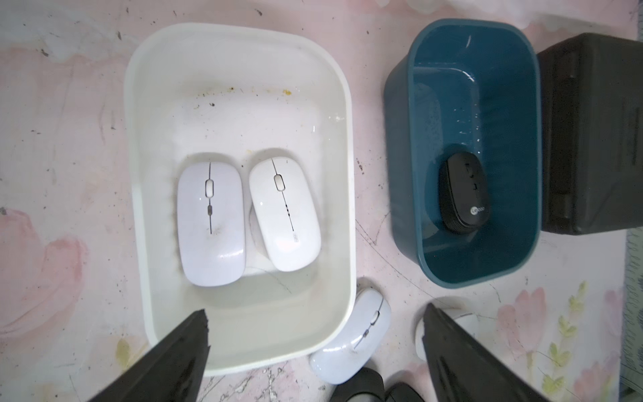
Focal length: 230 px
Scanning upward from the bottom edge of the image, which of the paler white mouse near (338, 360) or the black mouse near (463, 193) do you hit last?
The black mouse
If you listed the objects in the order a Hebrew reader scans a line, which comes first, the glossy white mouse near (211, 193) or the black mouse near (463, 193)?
The black mouse
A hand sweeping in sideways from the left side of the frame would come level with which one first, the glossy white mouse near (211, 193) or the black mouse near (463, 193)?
The glossy white mouse
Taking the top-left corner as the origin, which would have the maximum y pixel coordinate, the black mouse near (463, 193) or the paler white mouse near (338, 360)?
The paler white mouse
